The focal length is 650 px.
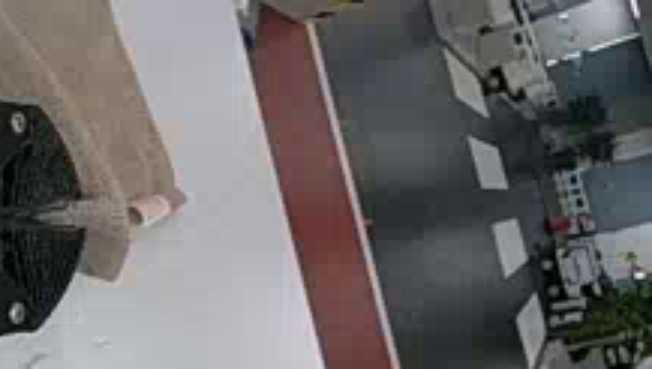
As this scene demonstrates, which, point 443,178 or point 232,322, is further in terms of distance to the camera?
point 443,178

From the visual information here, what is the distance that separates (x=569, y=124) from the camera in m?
12.959

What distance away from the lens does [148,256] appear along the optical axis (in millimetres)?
422

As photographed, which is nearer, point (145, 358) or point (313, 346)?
point (145, 358)

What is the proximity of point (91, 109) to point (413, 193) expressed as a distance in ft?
12.909

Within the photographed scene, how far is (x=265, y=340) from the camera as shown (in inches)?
20.59

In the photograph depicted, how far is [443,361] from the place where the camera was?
12.658 ft

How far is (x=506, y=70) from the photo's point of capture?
8.808 metres

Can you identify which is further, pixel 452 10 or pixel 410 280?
pixel 452 10

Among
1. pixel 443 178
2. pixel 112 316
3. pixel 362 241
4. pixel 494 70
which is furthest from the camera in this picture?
pixel 494 70

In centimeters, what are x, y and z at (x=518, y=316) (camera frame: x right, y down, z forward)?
(189.6, 131.3, 647.4)

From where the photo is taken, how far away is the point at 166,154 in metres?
0.463

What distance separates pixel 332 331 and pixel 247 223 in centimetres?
210.9

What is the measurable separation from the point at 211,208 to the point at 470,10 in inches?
282.73

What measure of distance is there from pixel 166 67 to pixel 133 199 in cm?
13.7

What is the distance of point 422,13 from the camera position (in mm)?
6300

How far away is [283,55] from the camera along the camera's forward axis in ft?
9.577

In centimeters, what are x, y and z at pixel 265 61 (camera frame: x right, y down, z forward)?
(-25.1, -50.6, 271.0)

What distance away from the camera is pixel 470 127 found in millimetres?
6906

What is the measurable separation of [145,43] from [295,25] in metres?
2.743

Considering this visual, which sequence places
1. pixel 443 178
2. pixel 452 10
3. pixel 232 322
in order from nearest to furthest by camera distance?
pixel 232 322 < pixel 443 178 < pixel 452 10

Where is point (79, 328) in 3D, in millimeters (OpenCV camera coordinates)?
(-137, 80, 353)

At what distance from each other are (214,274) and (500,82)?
8.935 m
